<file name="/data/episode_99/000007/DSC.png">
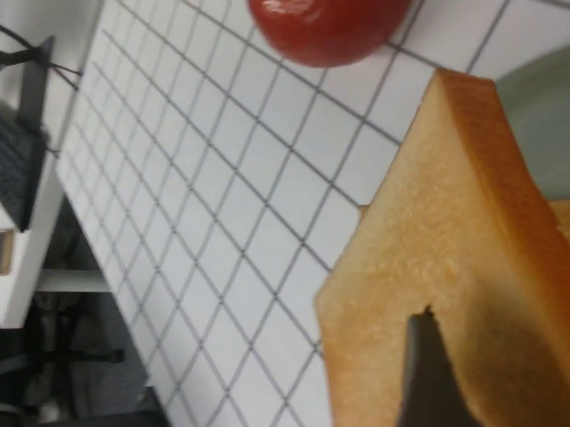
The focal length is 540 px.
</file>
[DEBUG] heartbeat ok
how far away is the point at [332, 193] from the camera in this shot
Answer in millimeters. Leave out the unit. 330
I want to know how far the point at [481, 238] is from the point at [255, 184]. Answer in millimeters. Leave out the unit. 302
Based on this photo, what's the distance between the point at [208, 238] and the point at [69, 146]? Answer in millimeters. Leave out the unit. 464
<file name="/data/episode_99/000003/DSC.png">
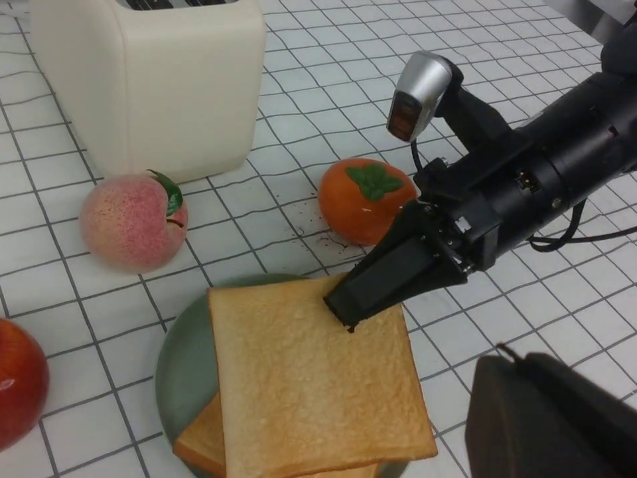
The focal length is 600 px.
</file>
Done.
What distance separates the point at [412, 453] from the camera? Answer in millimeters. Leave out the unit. 336
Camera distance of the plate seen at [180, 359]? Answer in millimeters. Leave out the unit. 412
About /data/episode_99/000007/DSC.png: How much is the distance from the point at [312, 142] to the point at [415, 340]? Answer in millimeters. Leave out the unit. 265
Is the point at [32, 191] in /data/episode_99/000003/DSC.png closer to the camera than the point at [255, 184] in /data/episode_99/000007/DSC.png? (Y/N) N
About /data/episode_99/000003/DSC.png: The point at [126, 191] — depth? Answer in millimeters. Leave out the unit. 413
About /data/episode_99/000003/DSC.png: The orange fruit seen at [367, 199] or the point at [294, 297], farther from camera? orange fruit seen at [367, 199]
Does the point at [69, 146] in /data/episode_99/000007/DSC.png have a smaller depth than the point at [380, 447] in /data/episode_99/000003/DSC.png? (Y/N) N
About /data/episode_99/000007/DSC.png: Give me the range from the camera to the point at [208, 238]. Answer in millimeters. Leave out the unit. 445
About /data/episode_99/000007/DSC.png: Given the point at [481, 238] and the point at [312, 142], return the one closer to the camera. point at [481, 238]
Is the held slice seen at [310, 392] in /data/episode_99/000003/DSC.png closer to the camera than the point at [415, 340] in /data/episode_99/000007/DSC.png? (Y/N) N
